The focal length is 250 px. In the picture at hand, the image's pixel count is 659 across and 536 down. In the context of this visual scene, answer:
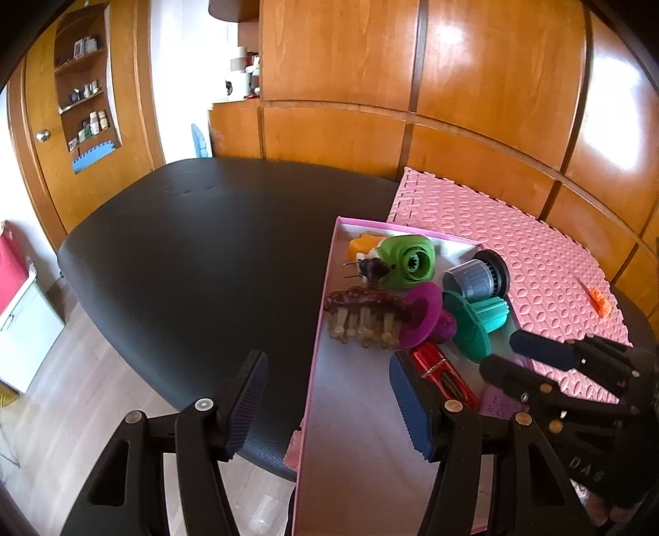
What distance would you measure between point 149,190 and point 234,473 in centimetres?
80.9

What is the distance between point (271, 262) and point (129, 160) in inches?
67.14

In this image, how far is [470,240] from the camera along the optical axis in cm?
27.4

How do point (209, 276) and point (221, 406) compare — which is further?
point (209, 276)

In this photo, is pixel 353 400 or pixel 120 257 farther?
pixel 120 257

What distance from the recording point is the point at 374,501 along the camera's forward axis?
0.392 ft

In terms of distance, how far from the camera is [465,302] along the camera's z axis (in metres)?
0.196

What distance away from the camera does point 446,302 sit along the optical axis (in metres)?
0.217

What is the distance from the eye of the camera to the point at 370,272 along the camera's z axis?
198mm

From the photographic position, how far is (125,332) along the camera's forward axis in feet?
0.808

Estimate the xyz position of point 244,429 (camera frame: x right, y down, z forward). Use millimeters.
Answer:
(-30, 51, 78)

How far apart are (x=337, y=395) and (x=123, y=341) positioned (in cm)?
27.6

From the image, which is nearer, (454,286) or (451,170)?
(454,286)

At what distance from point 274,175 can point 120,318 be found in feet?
1.438

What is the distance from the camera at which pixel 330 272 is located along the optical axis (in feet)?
0.773

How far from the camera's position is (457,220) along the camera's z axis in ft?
1.215

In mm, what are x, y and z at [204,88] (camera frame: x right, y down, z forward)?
(-432, -696, 603)
